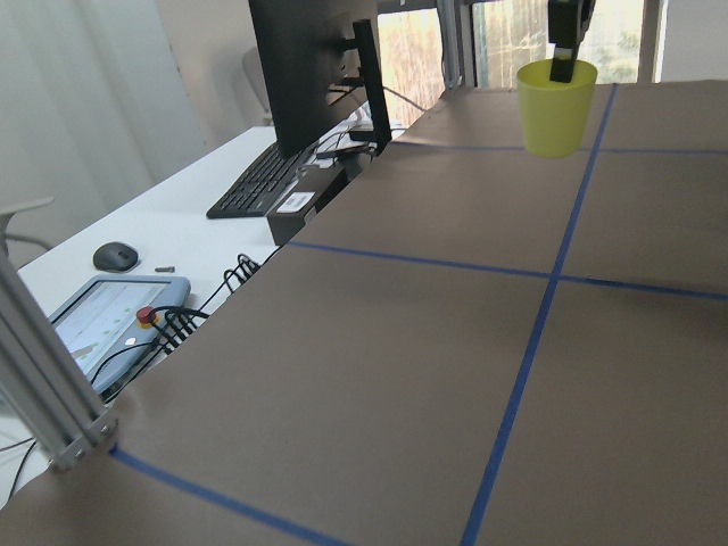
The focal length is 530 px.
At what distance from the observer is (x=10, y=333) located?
437 millimetres

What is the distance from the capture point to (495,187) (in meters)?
0.78

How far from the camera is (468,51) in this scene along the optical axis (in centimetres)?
110.4

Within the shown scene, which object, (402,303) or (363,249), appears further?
(363,249)

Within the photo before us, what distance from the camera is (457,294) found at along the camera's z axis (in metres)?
0.61

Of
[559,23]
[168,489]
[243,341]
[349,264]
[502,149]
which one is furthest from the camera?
[502,149]

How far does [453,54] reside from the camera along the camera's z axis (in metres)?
1.09

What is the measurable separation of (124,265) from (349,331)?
50.4cm

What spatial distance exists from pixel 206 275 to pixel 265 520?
1.626ft

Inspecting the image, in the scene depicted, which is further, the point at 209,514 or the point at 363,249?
the point at 363,249

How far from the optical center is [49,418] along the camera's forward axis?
48.2cm

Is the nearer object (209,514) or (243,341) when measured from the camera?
(209,514)

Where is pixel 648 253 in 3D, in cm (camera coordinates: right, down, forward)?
(32.8, -2.5, 60.7)

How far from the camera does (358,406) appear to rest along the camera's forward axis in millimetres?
511

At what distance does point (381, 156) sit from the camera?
0.92m

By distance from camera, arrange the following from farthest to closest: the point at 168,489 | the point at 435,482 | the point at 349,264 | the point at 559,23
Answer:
the point at 349,264 > the point at 559,23 > the point at 168,489 > the point at 435,482

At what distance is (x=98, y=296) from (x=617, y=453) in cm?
74.1

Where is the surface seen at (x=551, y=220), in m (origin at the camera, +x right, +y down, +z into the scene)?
(0.244, -0.072, 0.690)

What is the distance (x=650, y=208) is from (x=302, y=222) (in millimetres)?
489

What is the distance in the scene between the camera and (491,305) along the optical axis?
0.59 metres

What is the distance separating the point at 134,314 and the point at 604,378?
0.61 meters

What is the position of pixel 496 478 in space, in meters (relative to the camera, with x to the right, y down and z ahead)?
(0.108, 0.166, 0.431)

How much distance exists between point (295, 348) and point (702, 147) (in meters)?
0.65
